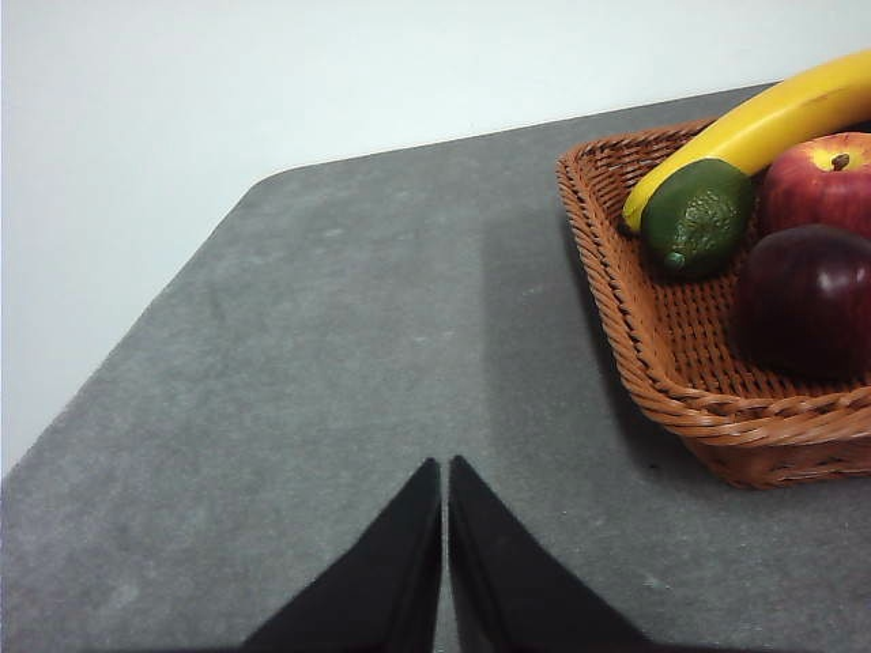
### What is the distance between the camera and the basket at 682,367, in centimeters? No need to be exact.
30 cm

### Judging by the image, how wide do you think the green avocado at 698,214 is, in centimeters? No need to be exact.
5 cm

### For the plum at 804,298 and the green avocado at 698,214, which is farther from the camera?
the green avocado

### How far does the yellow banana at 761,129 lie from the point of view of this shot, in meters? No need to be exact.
0.37 m

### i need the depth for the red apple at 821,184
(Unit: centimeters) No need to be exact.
29 cm

